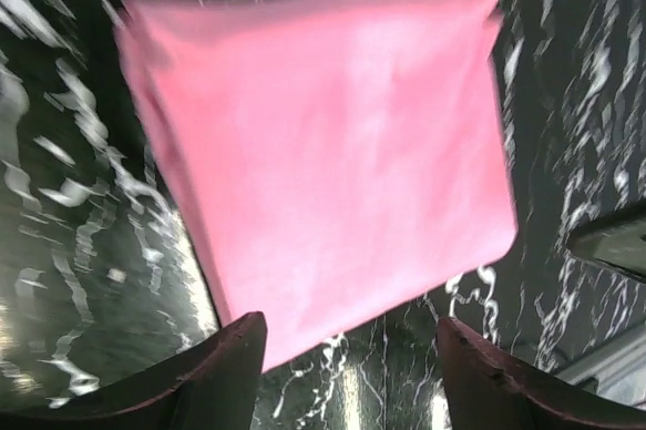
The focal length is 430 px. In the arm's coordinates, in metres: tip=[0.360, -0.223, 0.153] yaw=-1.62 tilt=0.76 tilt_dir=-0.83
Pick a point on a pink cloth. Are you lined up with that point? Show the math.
Pink cloth: pixel (324, 132)
Where the gripper would land if lowered straight down: (241, 247)
Gap right in the picture ≈ 0.054 m
Gap up in the picture ≈ 0.059 m
Picture right, in the arm's axes = (cos(yaw), sin(yaw)) = (cos(-1.62), sin(-1.62)) = (-0.049, -0.999)
Picture up, in the arm's axes = (-sin(yaw), cos(yaw)) = (0.999, -0.049)
Move = gap right × picture right + gap up × picture up = 0.054 × (-0.049, -0.999) + 0.059 × (0.999, -0.049) = (0.056, -0.057) m
New position = tip + move = (0.360, -0.223) + (0.056, -0.057) = (0.416, -0.280) m
Distance to move = √(0.056² + (-0.057)²) = 0.080 m
Lined up (within 0.02 m)? 0.080 ≥ 0.02, so no
